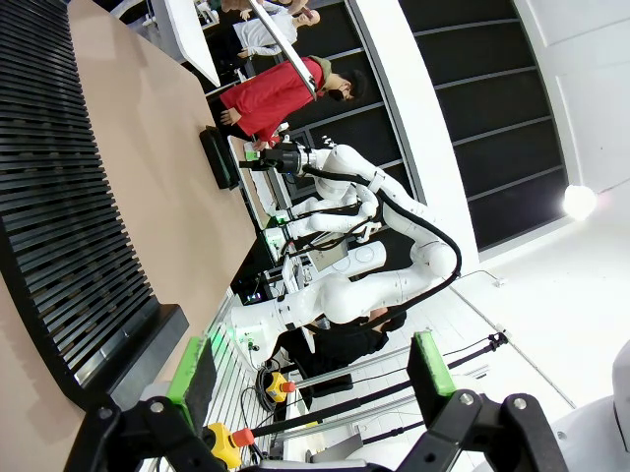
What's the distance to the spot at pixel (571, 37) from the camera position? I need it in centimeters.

about 351.4 centimeters

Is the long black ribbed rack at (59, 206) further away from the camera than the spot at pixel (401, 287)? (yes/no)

no

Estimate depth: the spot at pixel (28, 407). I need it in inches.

about 6.3 inches

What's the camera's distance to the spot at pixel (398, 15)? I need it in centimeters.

about 418.2 centimeters

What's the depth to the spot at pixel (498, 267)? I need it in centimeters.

about 487.3 centimeters

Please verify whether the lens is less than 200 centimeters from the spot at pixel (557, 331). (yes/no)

no

